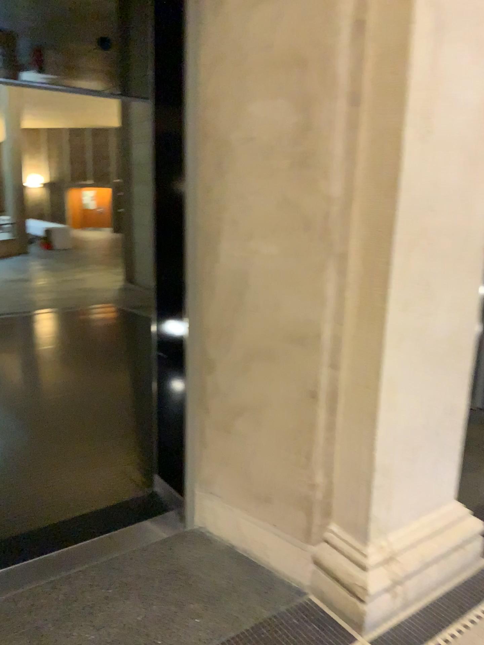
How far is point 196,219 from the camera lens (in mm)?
2113

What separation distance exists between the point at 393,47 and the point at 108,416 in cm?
298

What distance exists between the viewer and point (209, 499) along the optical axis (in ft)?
7.72

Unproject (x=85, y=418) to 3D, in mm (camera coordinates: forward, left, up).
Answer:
(3688, 1063, -704)

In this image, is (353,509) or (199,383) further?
(199,383)

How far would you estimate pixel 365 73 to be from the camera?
165 centimetres

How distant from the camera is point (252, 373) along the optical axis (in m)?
2.09

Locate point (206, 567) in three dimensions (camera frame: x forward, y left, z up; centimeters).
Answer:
(217, 14, -101)

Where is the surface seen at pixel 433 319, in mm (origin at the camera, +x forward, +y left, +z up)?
(1812, -648, -15)

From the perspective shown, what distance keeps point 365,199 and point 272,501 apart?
1.21 metres

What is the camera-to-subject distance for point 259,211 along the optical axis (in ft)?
6.37

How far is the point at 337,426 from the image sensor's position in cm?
194

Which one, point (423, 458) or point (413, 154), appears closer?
point (413, 154)

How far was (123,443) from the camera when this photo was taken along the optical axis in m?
3.30

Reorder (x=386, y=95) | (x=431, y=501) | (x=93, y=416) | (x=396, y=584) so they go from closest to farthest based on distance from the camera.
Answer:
(x=386, y=95)
(x=396, y=584)
(x=431, y=501)
(x=93, y=416)

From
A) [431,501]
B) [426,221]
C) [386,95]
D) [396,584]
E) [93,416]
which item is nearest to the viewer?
[386,95]

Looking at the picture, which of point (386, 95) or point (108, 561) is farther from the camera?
point (108, 561)

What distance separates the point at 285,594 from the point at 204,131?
1.79 m

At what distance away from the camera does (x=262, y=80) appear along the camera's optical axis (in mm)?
1852

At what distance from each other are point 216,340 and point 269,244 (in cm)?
47

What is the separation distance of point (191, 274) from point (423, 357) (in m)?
0.94

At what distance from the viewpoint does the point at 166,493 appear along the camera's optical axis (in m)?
2.64

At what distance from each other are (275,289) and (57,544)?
1430 millimetres
